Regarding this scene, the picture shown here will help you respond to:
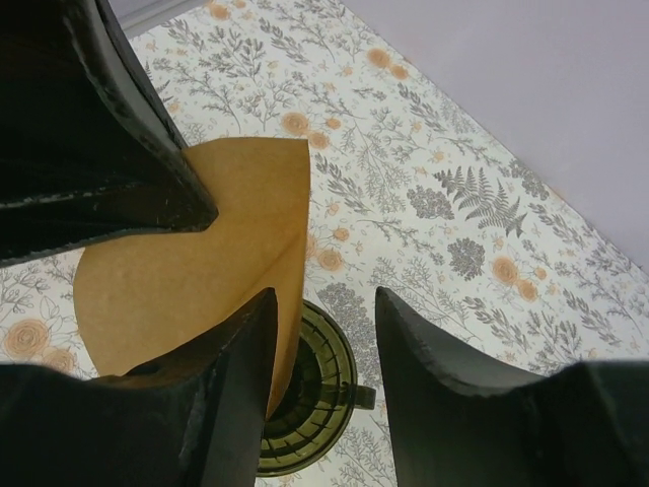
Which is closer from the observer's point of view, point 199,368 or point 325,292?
point 199,368

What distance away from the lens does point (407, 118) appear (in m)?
0.61

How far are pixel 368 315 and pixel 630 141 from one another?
1.334 ft

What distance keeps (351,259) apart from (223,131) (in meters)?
0.24

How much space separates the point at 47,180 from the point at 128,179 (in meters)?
0.02

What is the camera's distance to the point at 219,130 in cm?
52.9

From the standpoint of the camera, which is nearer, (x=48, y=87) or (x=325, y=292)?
(x=48, y=87)

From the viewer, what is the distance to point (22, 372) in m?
0.03

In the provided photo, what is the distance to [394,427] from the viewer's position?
0.361 ft

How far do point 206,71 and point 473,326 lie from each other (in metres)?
0.50

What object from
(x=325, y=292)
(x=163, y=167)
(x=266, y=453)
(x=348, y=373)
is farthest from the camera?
(x=325, y=292)

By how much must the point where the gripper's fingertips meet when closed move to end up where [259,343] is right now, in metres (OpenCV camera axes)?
(-0.018, 0.007, -0.038)

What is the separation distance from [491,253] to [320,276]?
0.820ft

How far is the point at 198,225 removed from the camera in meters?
0.14

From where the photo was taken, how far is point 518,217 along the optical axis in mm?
592

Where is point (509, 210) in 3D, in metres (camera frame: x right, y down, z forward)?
(0.271, -0.056, 0.592)

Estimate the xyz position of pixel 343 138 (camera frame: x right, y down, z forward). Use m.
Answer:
(0.021, -0.157, 0.570)

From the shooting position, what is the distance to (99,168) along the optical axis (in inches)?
3.80

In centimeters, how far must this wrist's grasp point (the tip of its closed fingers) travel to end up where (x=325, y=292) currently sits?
33.6

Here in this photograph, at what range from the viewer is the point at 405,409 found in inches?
3.75

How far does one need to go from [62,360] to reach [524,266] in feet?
1.90

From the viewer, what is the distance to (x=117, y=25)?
3.54 inches

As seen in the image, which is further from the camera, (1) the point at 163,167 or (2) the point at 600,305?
(2) the point at 600,305

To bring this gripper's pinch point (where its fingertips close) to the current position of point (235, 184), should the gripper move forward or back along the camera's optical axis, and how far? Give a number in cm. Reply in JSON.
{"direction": "back", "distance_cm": 2.3}

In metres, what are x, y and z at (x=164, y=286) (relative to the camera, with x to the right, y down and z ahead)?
(-0.062, 0.015, 0.150)

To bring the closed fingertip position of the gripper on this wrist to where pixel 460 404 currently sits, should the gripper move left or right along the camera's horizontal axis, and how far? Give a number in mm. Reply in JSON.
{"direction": "right", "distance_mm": 20}

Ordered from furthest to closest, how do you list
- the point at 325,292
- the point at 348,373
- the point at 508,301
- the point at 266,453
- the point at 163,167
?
the point at 508,301 > the point at 325,292 > the point at 348,373 > the point at 266,453 > the point at 163,167
